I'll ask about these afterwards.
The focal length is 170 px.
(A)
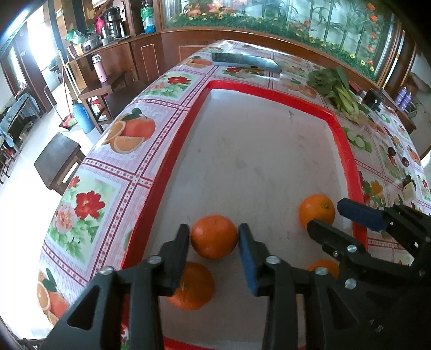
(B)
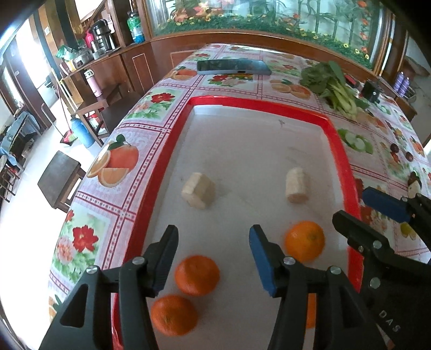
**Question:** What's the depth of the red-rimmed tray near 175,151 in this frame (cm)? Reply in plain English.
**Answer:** 18 cm from the camera.

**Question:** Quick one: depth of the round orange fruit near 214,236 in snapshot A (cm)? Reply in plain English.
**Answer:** 11 cm.

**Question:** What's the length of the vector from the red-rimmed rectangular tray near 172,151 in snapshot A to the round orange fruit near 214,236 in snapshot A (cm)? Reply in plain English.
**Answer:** 9 cm or so.

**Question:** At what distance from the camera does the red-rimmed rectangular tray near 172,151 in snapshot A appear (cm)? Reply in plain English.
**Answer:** The red-rimmed rectangular tray near 172,151 in snapshot A sits about 15 cm away.

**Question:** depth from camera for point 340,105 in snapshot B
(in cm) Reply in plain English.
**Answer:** Point 340,105 in snapshot B sits about 22 cm away.

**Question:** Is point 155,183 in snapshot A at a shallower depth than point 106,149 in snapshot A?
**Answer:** Yes.

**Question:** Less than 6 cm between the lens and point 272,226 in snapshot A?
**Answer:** No.

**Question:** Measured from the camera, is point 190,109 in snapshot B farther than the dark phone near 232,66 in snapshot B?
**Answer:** No.

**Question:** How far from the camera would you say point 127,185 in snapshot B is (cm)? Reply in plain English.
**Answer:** It's about 17 cm away.

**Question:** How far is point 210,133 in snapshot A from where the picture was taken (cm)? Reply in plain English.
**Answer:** Looks like 19 cm.

